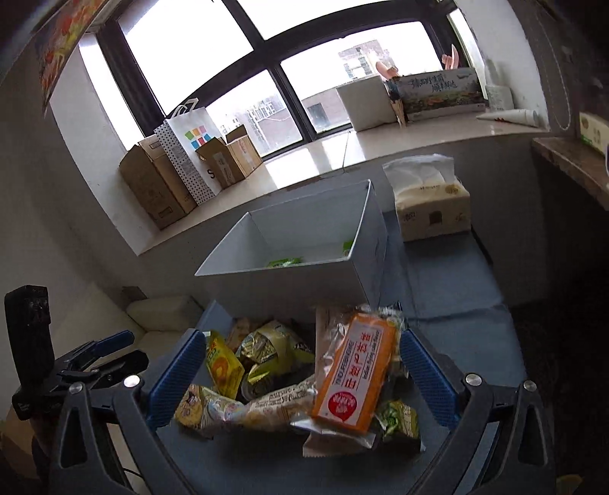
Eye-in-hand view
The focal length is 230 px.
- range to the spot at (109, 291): 107 centimeters
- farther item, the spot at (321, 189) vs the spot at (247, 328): the spot at (321, 189)
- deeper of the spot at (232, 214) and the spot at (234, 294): the spot at (232, 214)
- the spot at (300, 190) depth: 52 centimeters
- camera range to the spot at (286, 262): 52 centimeters
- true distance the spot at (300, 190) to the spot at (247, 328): 33 centimeters
